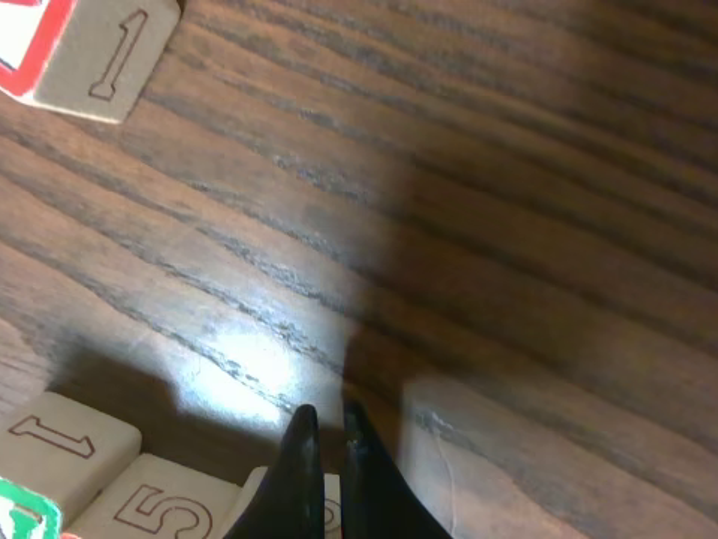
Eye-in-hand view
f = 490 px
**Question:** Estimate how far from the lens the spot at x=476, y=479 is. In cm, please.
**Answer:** 11.1 cm from the camera.

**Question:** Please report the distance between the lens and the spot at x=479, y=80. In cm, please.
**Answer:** The camera is 9.8 cm from the spot at x=479, y=80.

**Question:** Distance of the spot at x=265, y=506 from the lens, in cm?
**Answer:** Close to 6.0 cm.

